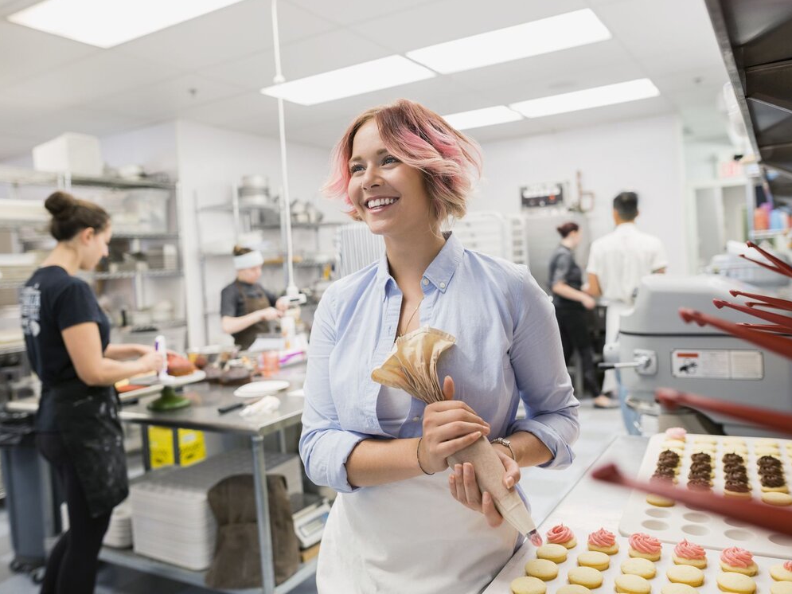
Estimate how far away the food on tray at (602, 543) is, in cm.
116.3
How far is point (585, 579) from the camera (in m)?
1.04
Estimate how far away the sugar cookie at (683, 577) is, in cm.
103.7
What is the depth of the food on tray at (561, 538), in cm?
119.4
